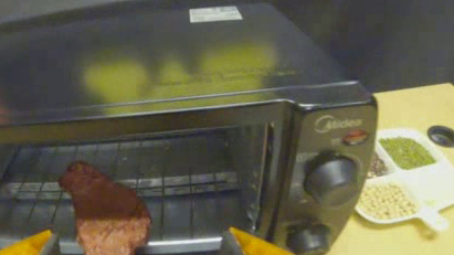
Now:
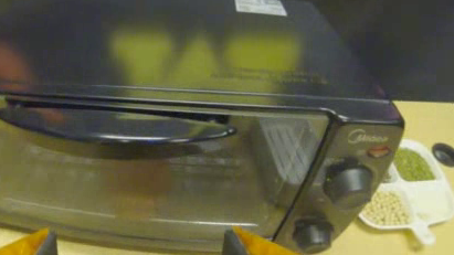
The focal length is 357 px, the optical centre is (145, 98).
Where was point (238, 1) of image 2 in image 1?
[193, 13]
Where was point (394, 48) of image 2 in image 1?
[370, 40]
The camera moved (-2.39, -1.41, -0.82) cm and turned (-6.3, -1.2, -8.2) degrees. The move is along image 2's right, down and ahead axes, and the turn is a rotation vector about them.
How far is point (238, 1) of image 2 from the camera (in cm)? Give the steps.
Match in image 1: (193, 13)
Lens distortion: too large to triangulate
Estimated depth ≈ 35.5 cm
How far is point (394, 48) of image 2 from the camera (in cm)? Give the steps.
Match in image 1: (370, 40)
Lens distortion: too large to triangulate
Estimated depth ≈ 55.7 cm
